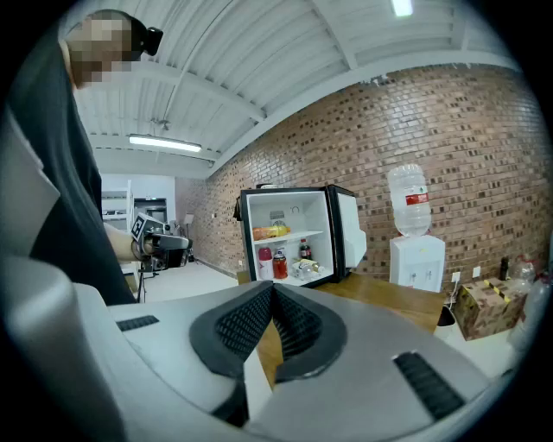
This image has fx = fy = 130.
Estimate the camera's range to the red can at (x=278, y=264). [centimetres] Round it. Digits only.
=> 61
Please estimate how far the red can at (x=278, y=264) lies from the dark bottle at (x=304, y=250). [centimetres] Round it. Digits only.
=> 21
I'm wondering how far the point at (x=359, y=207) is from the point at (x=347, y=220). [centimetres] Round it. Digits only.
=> 63
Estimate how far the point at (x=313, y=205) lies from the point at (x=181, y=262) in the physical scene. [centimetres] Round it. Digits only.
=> 65
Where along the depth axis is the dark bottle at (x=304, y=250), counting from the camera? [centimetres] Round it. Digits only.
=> 74
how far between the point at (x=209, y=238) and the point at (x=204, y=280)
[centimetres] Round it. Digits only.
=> 114
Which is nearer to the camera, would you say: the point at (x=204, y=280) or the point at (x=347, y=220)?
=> point at (x=347, y=220)
